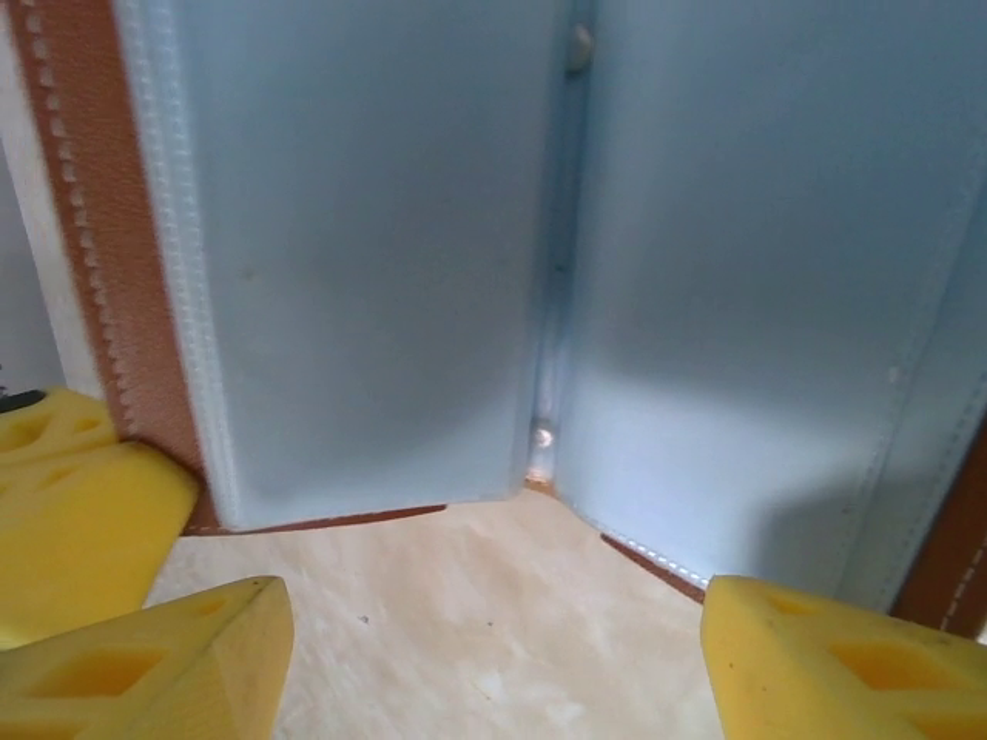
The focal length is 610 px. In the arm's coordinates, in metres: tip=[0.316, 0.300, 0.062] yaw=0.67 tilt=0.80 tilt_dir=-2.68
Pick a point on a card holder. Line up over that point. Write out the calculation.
Card holder: at (403, 265)
Where the gripper would land: (627, 519)
Gap right in the picture ≈ -0.024 m
Gap up in the picture ≈ 0.049 m
Picture right, in the arm's axes = (cos(yaw), sin(yaw)) = (cos(0.67), sin(0.67)) = (0.784, 0.621)
Picture up, in the arm's axes = (-sin(yaw), cos(yaw)) = (-0.621, 0.784)
Move = gap right × picture right + gap up × picture up = -0.024 × (0.784, 0.621) + 0.049 × (-0.621, 0.784) = (-0.049, 0.024) m
New position = tip + move = (0.316, 0.300) + (-0.049, 0.024) = (0.267, 0.324) m
Length of the move = √((-0.049)² + 0.024²) = 0.055 m
Lined up before moving (within 0.02 m)? 0.055 ≥ 0.02, so no
